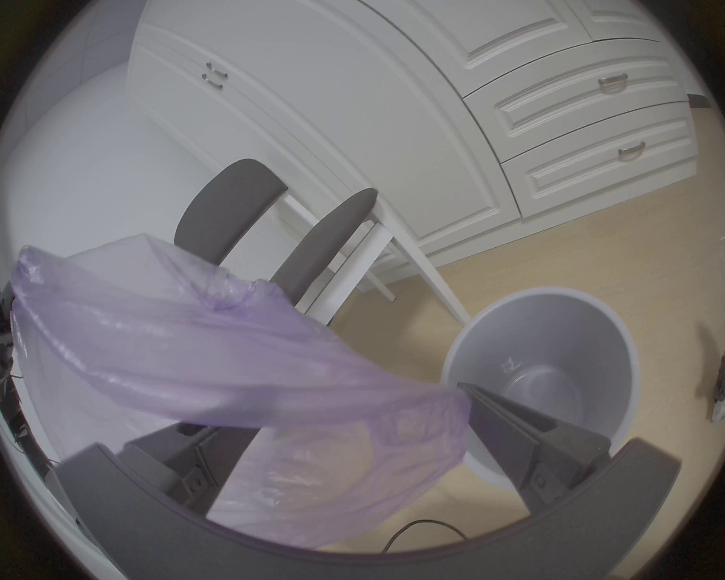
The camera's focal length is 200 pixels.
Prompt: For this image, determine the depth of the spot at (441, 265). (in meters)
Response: about 0.732 m

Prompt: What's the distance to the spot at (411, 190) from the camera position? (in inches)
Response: about 20.7 in

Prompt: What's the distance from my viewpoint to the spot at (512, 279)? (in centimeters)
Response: about 47.3 cm

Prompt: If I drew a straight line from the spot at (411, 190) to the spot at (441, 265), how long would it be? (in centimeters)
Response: about 33.0 cm

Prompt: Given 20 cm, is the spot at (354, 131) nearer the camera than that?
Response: no

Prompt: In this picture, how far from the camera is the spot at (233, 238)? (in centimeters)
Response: about 51.7 cm

